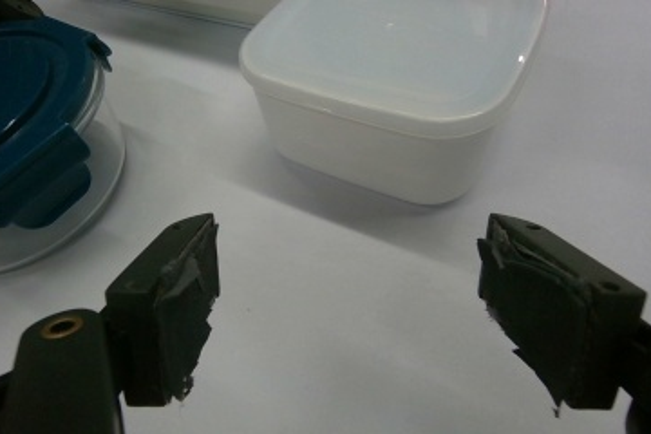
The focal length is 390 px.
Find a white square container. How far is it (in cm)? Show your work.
Position in the image: (384, 76)
Endpoints: (259, 102), (512, 102)
Apparent size = 512 - 259 = 253 px
Physical size ≈ 10.8 cm
Distance = focal length · physical size / apparent size = 390 · 10.8 / 253 = 16.6 cm
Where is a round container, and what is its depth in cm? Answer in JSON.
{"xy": [29, 140], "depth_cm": 16.2}
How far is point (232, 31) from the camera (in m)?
0.314
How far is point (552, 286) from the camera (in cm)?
7.3
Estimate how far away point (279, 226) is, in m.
0.203
